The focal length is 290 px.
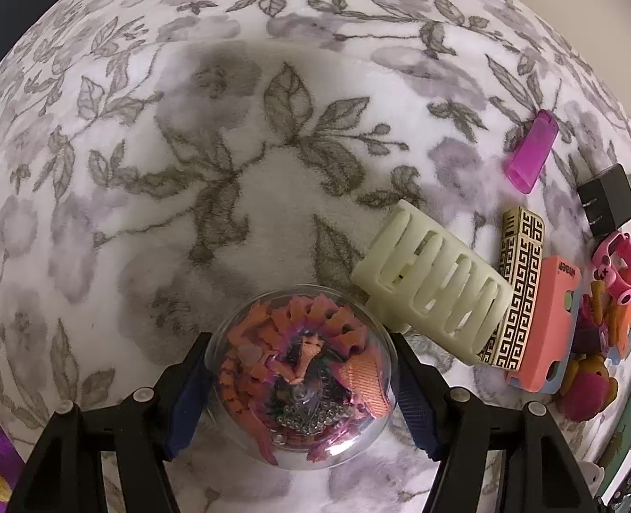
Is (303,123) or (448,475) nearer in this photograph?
(448,475)

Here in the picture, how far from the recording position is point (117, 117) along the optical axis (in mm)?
133

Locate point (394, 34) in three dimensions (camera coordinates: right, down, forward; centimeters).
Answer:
(5.6, -15.1, 15.0)

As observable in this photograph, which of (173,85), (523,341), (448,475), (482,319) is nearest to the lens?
(448,475)

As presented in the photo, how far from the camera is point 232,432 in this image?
8.4 centimetres

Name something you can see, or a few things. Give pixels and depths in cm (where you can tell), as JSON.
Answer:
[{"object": "black charger", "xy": [606, 201]}, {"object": "clear plastic globe", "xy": [300, 377]}, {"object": "pink band", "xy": [620, 269]}, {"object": "Greek-key patterned box", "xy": [519, 288], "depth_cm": 11.2}, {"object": "purple lighter", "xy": [531, 151], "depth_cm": 13.2}, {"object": "floral blanket", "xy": [253, 198], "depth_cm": 12.8}]

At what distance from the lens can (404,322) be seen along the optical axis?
0.285 feet

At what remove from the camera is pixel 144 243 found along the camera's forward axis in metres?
0.123

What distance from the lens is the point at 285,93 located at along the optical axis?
13.6 centimetres

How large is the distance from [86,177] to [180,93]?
0.244ft

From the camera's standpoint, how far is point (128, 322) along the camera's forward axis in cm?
11.7

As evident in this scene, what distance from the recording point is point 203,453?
0.109 meters

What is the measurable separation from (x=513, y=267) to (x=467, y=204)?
0.130ft

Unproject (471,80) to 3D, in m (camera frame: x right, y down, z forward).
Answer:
(0.106, -0.117, 0.147)

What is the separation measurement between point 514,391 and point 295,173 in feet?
0.541

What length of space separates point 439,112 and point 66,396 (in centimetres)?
27.4

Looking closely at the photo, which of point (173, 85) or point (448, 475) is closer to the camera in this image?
point (448, 475)

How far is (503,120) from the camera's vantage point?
0.142 meters
